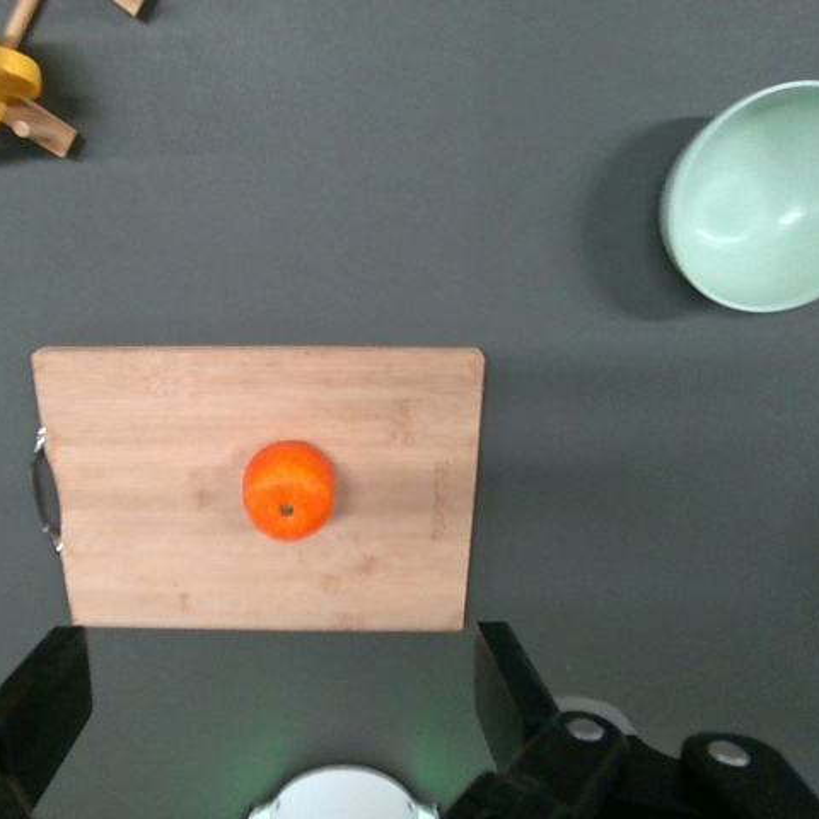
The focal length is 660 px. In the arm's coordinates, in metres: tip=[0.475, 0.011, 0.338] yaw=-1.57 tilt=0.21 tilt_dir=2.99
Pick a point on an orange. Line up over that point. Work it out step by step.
Orange: at (289, 485)
Going straight down, the gripper lands at: (325, 366)
Gap right in the image ≈ -0.025 m
Gap up in the image ≈ -0.070 m
Image right, in the arm's axes = (cos(yaw), sin(yaw)) = (cos(-1.57), sin(-1.57)) = (0.001, -1.000)
Image up, in the arm's axes = (-sin(yaw), cos(yaw)) = (1.000, 0.001)
Move = gap right × image right + gap up × image up = -0.025 × (0.001, -1.000) + (-0.070) × (1.000, 0.001) = (-0.070, 0.025) m
Goal = tip + move = (0.475, 0.011) + (-0.070, 0.025) = (0.405, 0.036) m
Length of the move = √((-0.070)² + 0.025²) = 0.074 m
Lined up to begin with (within 0.02 m)? 0.074 ≥ 0.02, so no
